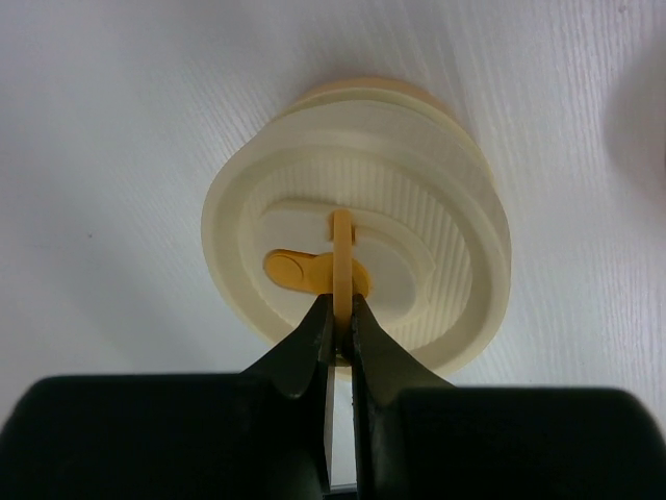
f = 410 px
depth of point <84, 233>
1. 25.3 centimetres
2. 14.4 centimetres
1
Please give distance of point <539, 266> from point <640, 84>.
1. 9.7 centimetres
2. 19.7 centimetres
1
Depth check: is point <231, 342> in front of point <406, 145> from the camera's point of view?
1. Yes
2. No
2
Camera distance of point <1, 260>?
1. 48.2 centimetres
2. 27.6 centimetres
2
